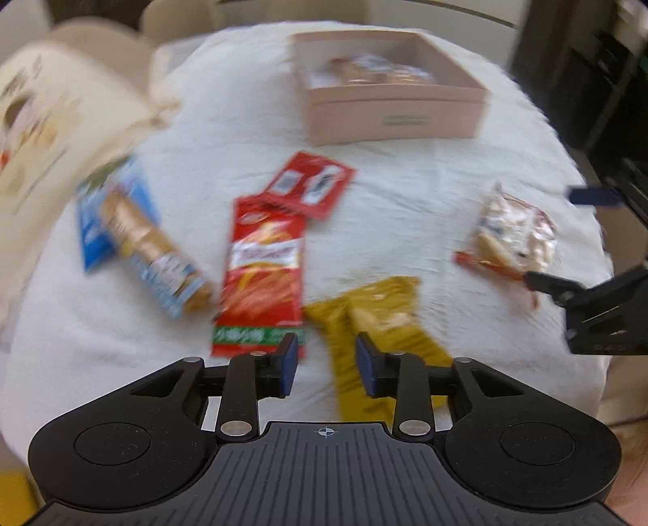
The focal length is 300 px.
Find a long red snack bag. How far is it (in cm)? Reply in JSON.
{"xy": [262, 287], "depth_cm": 20.7}
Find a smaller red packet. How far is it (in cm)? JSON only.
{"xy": [311, 183], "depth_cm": 25.6}
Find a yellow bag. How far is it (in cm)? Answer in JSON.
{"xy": [381, 309], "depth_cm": 18.0}
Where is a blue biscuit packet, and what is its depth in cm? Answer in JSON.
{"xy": [124, 172], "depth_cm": 26.5}
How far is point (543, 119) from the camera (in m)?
0.345
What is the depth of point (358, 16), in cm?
75.5
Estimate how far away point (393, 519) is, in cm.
3.6
